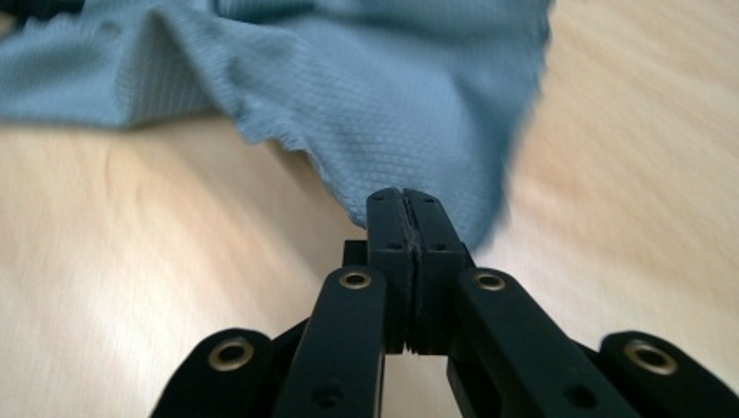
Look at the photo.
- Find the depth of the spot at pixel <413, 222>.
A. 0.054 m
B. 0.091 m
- B. 0.091 m
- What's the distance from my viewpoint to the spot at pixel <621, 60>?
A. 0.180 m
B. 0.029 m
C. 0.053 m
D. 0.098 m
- A. 0.180 m
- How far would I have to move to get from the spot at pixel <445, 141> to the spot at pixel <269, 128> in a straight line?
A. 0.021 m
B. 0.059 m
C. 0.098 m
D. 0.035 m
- B. 0.059 m
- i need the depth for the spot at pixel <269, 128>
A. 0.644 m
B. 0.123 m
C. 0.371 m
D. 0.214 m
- B. 0.123 m
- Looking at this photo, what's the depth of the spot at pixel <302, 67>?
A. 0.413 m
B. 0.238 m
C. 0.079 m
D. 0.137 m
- D. 0.137 m
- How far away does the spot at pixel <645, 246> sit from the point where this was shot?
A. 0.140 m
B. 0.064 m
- A. 0.140 m
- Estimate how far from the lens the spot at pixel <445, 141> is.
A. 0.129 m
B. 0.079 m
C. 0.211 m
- A. 0.129 m
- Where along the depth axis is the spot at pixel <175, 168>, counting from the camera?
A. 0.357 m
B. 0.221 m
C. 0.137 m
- C. 0.137 m
